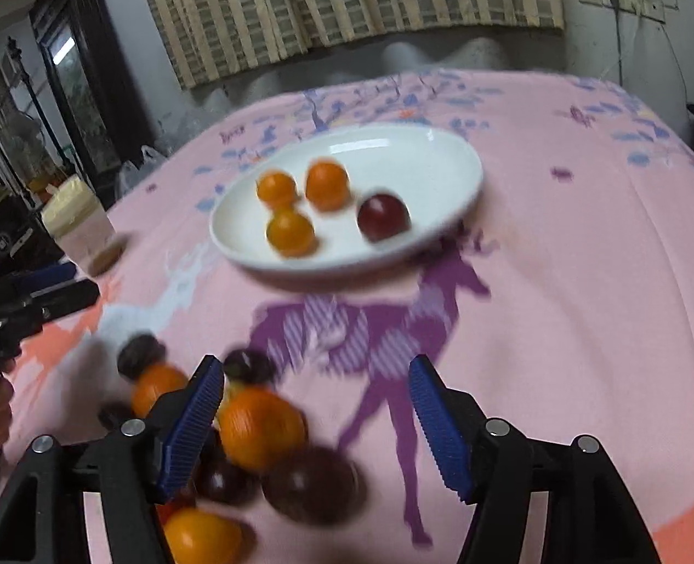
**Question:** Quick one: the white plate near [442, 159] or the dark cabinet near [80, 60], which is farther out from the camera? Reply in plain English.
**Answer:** Probably the dark cabinet.

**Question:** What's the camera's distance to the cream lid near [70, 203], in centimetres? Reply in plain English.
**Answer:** Approximately 29.6 centimeters.

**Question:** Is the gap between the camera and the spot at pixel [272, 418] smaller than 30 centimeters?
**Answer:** yes

